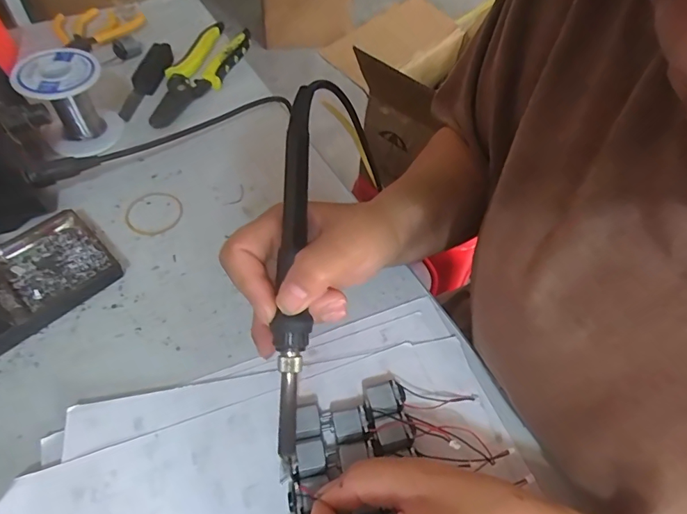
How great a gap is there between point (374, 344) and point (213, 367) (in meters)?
0.11

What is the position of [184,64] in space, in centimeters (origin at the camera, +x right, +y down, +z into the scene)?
(-16.1, -19.5, 45.5)

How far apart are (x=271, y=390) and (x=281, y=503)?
0.06m

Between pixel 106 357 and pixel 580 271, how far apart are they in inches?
11.15

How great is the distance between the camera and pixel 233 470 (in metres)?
0.26

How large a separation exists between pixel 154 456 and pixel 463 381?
192 mm

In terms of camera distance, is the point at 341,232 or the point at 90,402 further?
the point at 90,402

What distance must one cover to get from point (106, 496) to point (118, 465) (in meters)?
0.02

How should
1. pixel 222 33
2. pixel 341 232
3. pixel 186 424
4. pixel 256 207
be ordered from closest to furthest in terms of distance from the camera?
pixel 341 232 < pixel 186 424 < pixel 256 207 < pixel 222 33

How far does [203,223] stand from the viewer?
35.5 cm

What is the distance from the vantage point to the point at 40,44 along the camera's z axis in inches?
19.05

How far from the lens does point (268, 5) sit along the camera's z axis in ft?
5.25

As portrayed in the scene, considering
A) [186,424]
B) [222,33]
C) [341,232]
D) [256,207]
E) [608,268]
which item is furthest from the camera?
[222,33]

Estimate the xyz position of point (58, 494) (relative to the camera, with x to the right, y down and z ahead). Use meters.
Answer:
(-0.151, 0.126, 0.239)

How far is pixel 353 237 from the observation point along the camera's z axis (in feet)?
0.80

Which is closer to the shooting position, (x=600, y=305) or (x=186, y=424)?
(x=600, y=305)

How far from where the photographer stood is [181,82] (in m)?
0.44

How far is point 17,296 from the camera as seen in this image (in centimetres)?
30.2

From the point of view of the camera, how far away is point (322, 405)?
280 mm

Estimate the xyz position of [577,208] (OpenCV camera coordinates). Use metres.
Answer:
(0.110, -0.023, 0.211)

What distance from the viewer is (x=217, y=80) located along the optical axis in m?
0.44

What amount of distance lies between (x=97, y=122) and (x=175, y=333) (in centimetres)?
22.5
